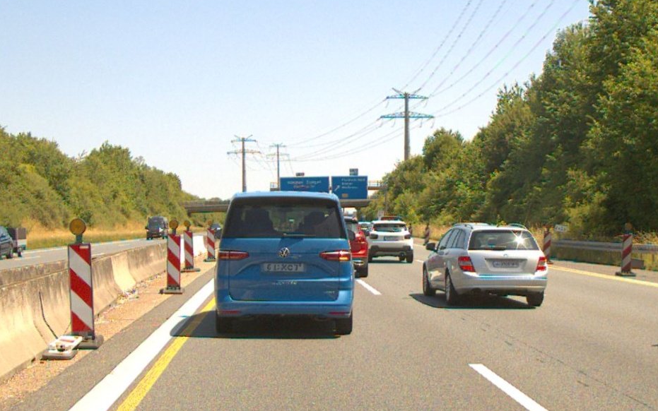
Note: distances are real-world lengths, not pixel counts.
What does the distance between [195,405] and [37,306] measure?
15.3ft

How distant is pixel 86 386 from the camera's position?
1044 cm

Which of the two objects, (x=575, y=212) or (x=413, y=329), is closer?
(x=413, y=329)

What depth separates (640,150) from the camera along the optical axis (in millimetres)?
47007

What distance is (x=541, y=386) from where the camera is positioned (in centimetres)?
1052

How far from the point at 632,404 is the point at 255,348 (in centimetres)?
517

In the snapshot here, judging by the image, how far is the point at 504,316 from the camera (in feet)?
60.8

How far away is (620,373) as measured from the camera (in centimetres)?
1151

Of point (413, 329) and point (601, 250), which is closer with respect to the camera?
point (413, 329)

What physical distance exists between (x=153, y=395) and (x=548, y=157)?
6403 cm

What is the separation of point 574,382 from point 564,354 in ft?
7.81

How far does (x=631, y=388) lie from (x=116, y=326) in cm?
827

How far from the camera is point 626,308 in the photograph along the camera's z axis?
20.3 meters

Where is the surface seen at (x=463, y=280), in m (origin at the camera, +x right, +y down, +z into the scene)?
(2.36, 1.27, 20.16)

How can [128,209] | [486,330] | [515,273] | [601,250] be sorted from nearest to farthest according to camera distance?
[128,209], [486,330], [515,273], [601,250]

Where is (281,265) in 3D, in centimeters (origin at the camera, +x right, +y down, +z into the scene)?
(-62, 74, 1483)

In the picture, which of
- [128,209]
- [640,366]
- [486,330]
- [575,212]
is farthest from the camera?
[575,212]

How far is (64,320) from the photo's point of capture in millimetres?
13854

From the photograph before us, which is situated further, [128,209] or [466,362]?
[128,209]

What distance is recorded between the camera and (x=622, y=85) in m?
52.6

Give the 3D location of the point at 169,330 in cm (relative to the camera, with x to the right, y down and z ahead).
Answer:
(-222, 165, 1584)

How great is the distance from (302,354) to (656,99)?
3652 cm

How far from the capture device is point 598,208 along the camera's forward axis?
184 ft
